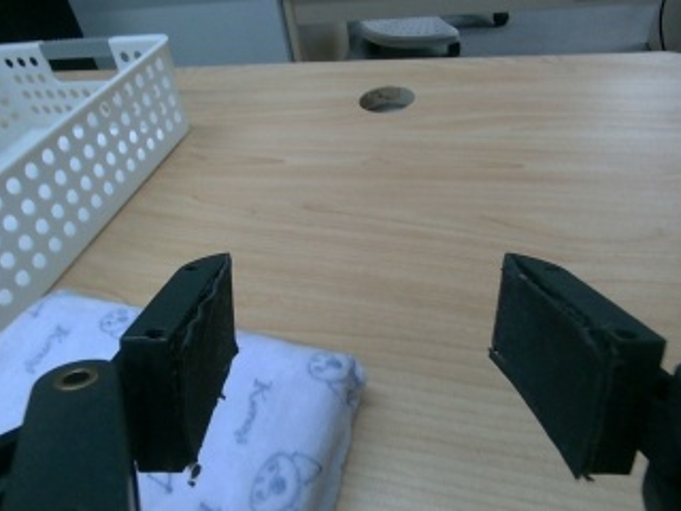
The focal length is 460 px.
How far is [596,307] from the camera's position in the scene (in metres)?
0.075

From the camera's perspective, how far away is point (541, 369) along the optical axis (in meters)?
0.083

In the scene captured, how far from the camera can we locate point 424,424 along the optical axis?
0.651 feet

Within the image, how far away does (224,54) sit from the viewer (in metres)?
1.469

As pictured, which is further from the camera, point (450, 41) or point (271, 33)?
point (450, 41)

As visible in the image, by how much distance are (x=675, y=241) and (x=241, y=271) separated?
0.243 meters

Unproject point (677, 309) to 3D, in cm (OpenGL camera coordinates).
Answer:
(15.9, -2.6, -22.3)

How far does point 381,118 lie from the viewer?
0.391 meters

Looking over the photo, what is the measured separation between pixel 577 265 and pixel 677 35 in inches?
66.54

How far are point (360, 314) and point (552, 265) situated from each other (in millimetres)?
160

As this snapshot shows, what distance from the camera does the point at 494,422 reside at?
196 millimetres

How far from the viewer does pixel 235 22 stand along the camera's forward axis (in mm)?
1394

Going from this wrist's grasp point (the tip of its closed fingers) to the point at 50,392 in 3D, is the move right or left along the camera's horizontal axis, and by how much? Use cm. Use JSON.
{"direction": "left", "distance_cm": 4.4}

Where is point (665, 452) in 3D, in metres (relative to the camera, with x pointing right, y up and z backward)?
(0.044, -0.027, -0.064)

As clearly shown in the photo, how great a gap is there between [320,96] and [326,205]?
0.547 feet

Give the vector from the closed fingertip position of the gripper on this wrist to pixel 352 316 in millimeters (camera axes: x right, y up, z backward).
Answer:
(1, -26, -133)

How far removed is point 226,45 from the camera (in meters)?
1.449

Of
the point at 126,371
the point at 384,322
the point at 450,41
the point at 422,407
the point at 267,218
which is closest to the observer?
the point at 126,371

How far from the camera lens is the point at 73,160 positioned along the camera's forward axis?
0.968 ft

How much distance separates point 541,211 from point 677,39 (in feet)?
5.414

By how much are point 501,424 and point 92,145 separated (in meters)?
0.297

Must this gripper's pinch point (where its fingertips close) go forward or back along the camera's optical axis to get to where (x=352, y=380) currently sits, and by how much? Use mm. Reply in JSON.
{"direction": "forward", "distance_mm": 80}

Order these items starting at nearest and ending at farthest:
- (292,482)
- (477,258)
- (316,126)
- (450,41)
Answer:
(292,482) → (477,258) → (316,126) → (450,41)

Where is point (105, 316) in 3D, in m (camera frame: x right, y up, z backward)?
(-0.123, -0.032, -0.236)

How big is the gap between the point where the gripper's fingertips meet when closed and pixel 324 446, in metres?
0.083

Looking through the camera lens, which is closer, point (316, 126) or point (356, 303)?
point (356, 303)
